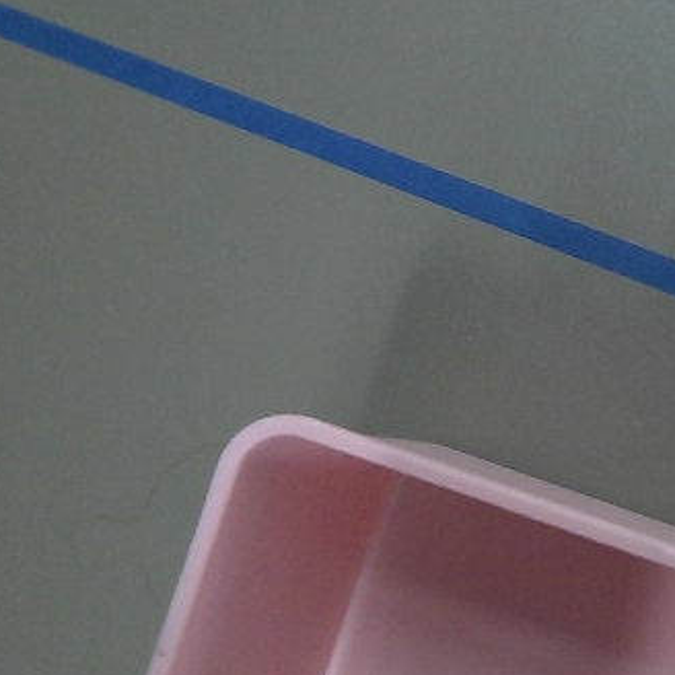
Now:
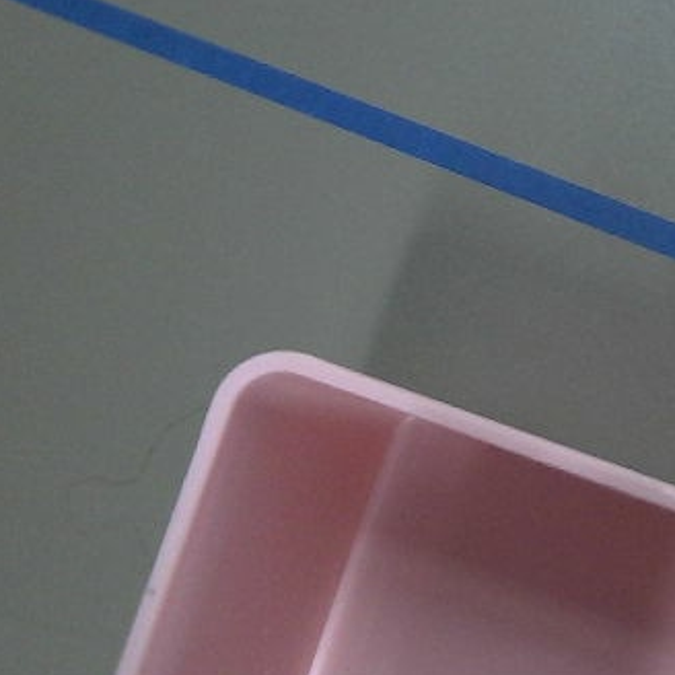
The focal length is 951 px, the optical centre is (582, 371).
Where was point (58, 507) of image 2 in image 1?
[63, 544]
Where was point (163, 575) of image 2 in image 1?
[169, 634]
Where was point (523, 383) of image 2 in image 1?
[521, 418]
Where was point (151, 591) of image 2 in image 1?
[157, 650]
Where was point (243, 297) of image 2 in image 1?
[243, 334]
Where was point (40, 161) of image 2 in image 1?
[38, 201]
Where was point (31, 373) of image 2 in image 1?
[34, 412]
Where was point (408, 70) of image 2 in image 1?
[403, 108]
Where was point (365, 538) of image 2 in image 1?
[367, 573]
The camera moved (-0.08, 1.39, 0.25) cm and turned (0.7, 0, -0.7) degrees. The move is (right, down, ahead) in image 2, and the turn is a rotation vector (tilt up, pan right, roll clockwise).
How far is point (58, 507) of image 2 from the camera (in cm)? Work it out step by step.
In image 1: (63, 544)
Lens distortion: small
With the camera's turn undone = (63, 544) rotated by (-0.7, 0, 0.7) degrees = (60, 550)
Disparity in y = 550 - 507 = 43 px
Pixels from centre = 550 - 371 = 179 px
Depth = (focal length * move down - pixels from centre * move ahead) / disparity = (951 * 1.39 - 179 * 0.25) / 43 = (1321.89 - 44.75) / 43 = 1277.14 / 43 = 29.7 cm
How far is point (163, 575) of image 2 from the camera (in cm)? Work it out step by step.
In image 1: (169, 634)
Lens distortion: small
With the camera's turn undone = (169, 634) rotated by (-0.7, 0, 0.7) degrees = (164, 641)
Disparity in y = 641 - 575 = 66 px
Pixels from centre = 641 - 371 = 270 px
Depth = (focal length * move down - pixels from centre * move ahead) / disparity = (951 * 1.39 - 270 * 0.25) / 66 = (1321.89 - 67.5) / 66 = 1254.39 / 66 = 19.0 cm
